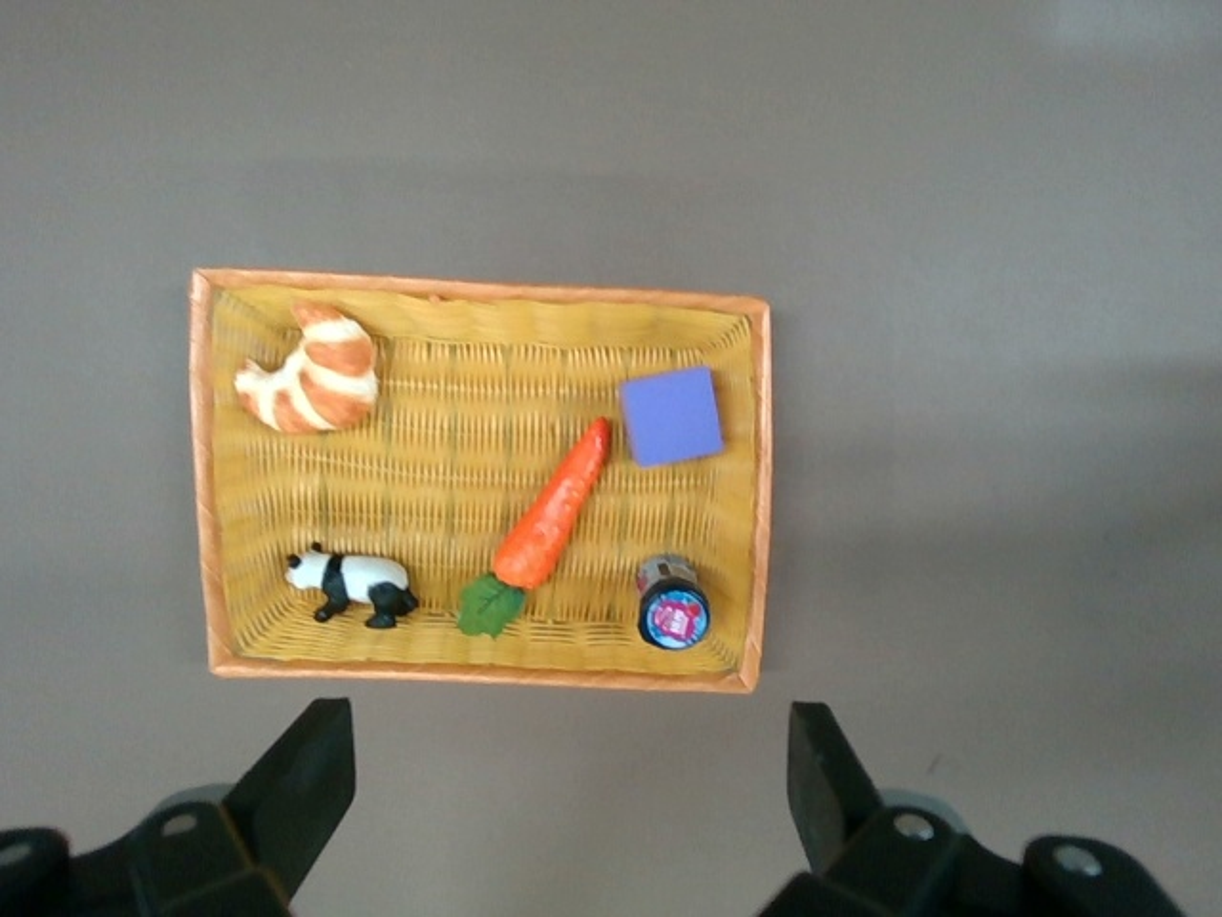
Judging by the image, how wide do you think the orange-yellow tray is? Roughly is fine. 0.28 m
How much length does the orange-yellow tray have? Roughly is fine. 0.40 m
